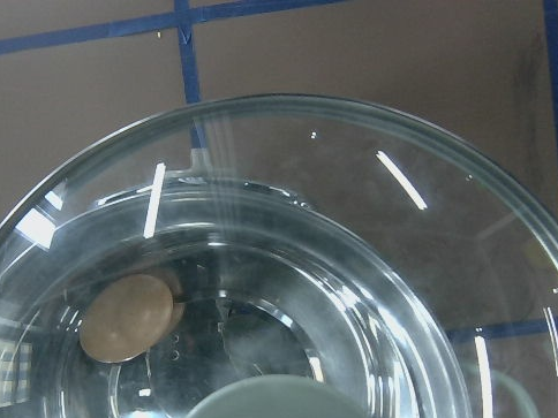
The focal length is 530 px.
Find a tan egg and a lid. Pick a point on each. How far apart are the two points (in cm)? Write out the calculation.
Tan egg: pixel (127, 317), depth ≈ 26.4 cm
Lid: pixel (327, 241), depth ≈ 24.2 cm
Difference across the image ≈ 10.2 cm
Depth difference = 26.4 - 24.2 = 2.2 cm
Straight-line distance = √(difference across the image² + depth difference²) = √(10.2² + 2.2²) = 10.4 cm
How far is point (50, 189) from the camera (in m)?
0.196
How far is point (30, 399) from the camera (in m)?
0.233
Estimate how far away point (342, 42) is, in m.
0.353
